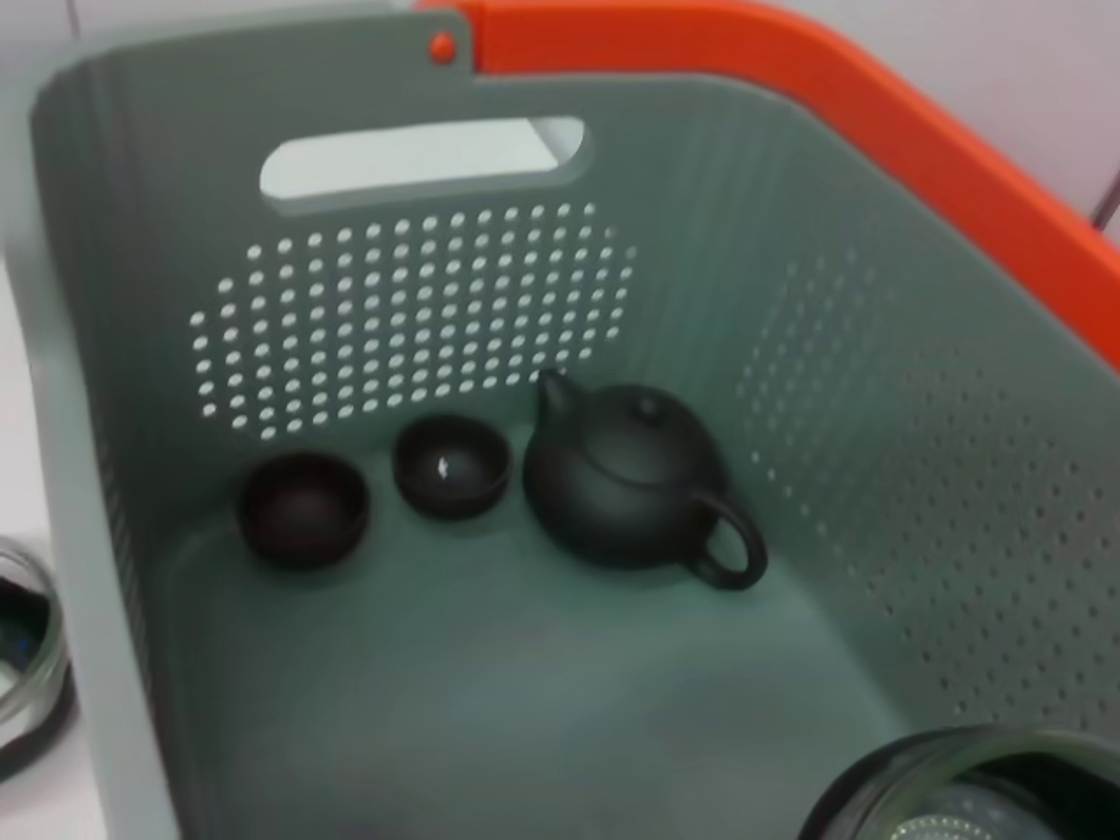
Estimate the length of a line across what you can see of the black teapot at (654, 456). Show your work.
Real span ≈ 7.2 cm
Edge pixels: (633, 567), (667, 393)
Span in the image = √((667 - 633)² + (567 - 393)²) = 177 px
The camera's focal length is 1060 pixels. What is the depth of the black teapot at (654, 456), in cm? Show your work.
Distance from the camera = focal length · real span / span in the image = 1060 · 7.2 / 177 = 43.1 cm
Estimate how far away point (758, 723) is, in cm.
38.6
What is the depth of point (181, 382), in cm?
35.2
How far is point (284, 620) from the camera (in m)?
0.383
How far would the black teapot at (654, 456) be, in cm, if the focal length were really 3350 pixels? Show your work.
Distance from the camera = focal length · real span / span in the image = 3350 · 7.2 / 177 = 136.3 cm
